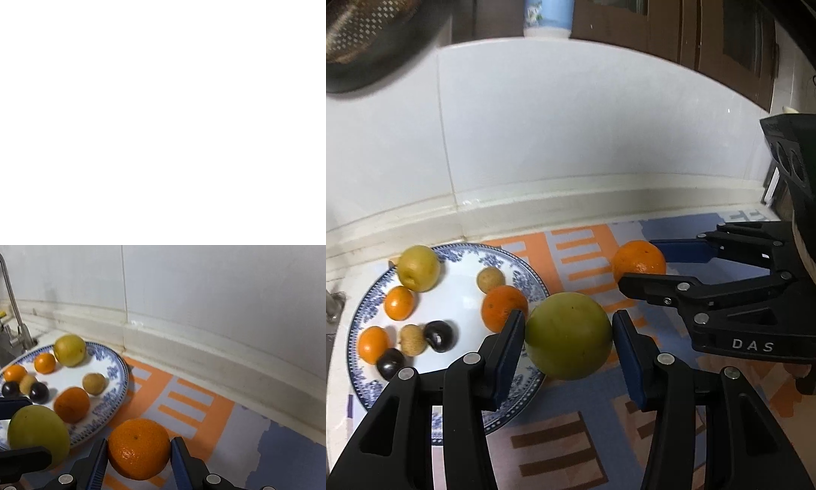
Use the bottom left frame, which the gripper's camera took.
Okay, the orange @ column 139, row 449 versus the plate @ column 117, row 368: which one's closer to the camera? Looks like the orange.
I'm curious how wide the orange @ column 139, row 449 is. About 3.6 centimeters.
